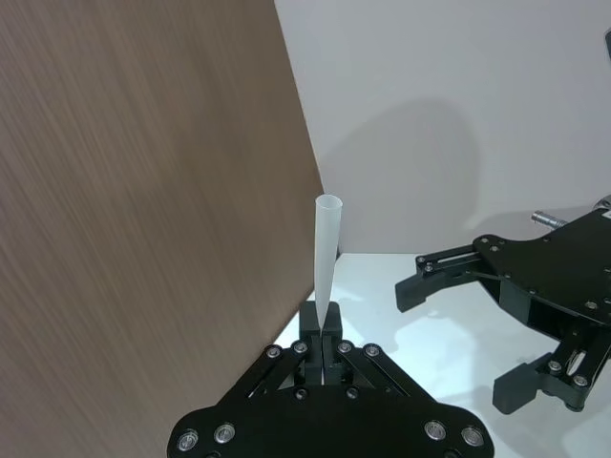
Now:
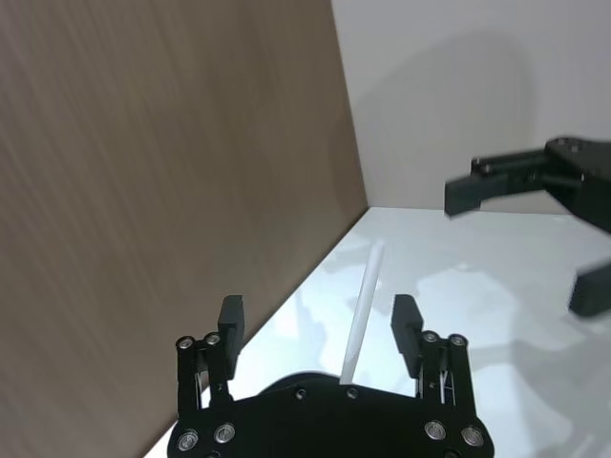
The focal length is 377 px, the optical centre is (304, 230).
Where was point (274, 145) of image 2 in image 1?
[247, 210]
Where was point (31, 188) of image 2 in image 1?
[21, 282]
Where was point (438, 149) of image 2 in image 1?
[400, 201]
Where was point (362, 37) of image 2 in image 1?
[324, 104]
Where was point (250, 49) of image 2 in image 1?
[222, 126]
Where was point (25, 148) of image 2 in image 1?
[16, 246]
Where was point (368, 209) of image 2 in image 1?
[340, 255]
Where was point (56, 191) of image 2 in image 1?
[45, 281]
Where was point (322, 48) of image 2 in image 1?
[288, 115]
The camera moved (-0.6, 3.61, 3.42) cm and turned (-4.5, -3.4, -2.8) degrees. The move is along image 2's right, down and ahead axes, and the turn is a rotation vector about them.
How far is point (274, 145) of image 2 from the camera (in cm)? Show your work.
Match in image 1: (247, 210)
Lens distortion: small
With the camera's turn undone = (247, 210) rotated by (4.5, 3.4, 2.8) degrees = (271, 178)
Shift in y = 178 - 145 = 33 px
Pixels from centre = 178 - 230 = -52 px
Depth = (focal length * move down - pixels from centre * move ahead) / shift = (377 * 3.61 - (-52) * 3.42) / 33 = (1360.97 - (-177.84)) / 33 = 1538.81 / 33 = 46.6 cm
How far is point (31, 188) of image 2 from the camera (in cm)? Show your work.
Match in image 1: (21, 282)
Lens distortion: small
With the camera's turn undone = (21, 282) rotated by (4.5, 3.4, 2.8) degrees = (55, 238)
Shift in y = 238 - 188 = 50 px
Pixels from centre = 238 - 230 = 8 px
Depth = (focal length * move down - pixels from centre * move ahead) / shift = (377 * 3.61 - 8 * 3.42) / 50 = (1360.97 - 27.36) / 50 = 1333.61 / 50 = 26.7 cm
